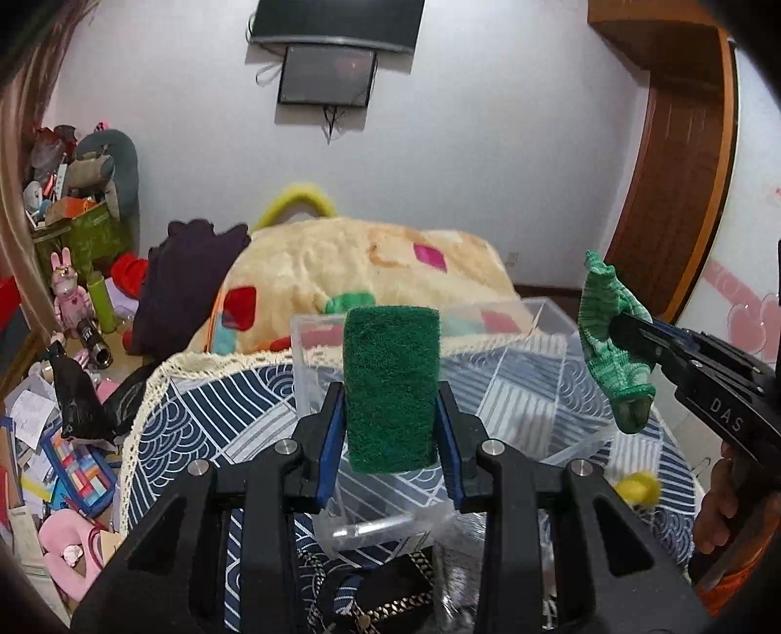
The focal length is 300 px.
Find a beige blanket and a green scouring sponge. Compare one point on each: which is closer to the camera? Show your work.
Beige blanket: pixel (337, 265), depth ≈ 61.8 cm
Green scouring sponge: pixel (391, 344), depth ≈ 10.2 cm
Compare the depths: 10.2 < 61.8
Answer: green scouring sponge
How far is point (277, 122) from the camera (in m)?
1.077
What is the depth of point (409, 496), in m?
0.182
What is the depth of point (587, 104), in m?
1.219
